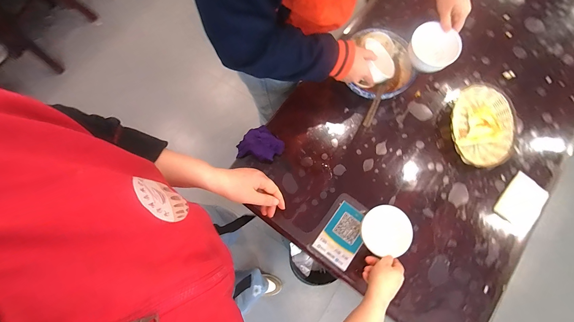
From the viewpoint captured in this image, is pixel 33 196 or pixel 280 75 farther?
pixel 280 75

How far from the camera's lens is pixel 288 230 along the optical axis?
1.989 feet

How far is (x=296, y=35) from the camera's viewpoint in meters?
0.472

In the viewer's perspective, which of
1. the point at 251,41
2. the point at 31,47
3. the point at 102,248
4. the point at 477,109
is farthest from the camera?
the point at 31,47

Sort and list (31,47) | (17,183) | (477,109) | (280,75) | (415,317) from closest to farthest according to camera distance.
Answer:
1. (17,183)
2. (280,75)
3. (415,317)
4. (477,109)
5. (31,47)

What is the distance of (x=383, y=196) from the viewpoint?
630 mm

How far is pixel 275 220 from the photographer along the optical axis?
60.5 centimetres

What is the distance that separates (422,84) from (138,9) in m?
1.697

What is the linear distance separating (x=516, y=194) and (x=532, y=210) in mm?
44

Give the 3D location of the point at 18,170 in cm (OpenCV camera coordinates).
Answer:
(-17.3, 0.6, 16.7)

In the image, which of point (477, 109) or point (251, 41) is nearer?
point (251, 41)

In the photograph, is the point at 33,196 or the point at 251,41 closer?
the point at 33,196

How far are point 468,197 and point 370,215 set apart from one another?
0.267 meters

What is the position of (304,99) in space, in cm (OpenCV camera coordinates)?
(5.2, -17.7, 74.8)

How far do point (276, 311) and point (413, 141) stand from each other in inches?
40.20

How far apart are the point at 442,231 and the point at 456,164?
17.1cm

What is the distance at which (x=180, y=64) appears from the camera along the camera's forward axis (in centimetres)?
149.6

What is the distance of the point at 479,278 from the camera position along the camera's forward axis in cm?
58.0

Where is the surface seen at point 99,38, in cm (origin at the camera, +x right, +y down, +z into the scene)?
(-111.3, -72.6, 154.2)

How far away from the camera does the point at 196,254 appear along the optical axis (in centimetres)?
26.2

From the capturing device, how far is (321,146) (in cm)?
66.1

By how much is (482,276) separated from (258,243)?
2.943 feet

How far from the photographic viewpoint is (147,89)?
4.907 ft
